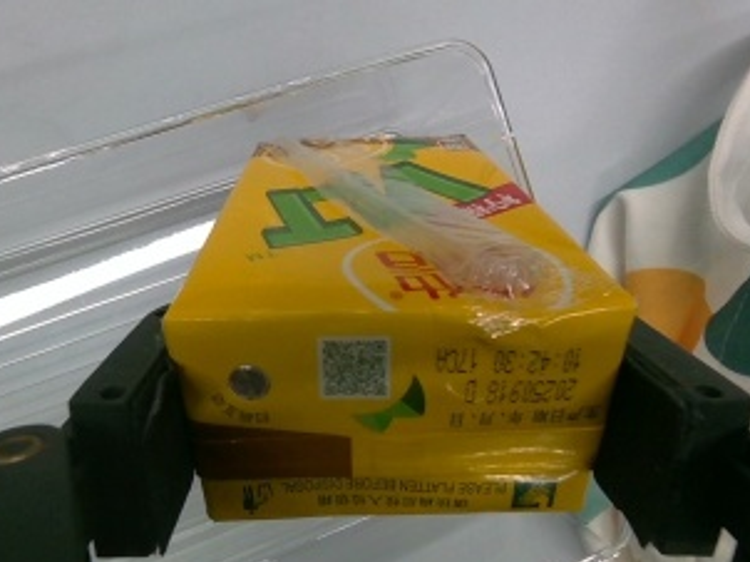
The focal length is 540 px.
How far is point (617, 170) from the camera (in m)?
0.245
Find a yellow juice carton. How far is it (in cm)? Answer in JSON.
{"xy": [396, 391], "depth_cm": 7.6}
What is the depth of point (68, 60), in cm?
20.5
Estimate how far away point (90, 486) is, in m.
0.069
